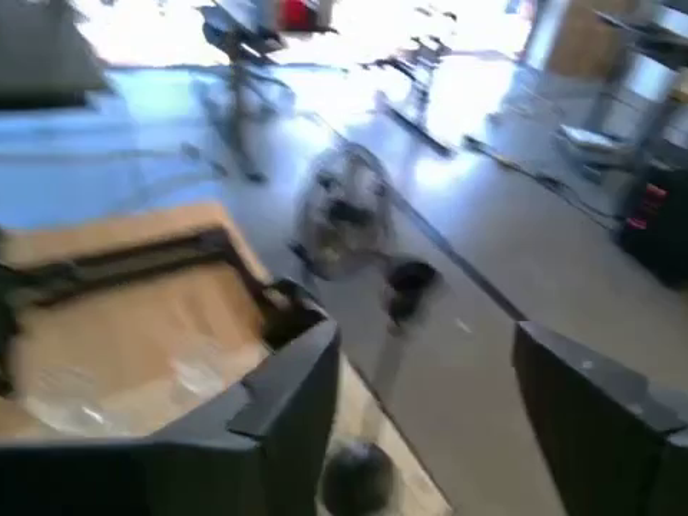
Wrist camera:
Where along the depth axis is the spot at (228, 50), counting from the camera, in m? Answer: 2.6
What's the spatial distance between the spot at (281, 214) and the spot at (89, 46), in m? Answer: 1.4
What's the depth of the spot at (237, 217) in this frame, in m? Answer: 2.4
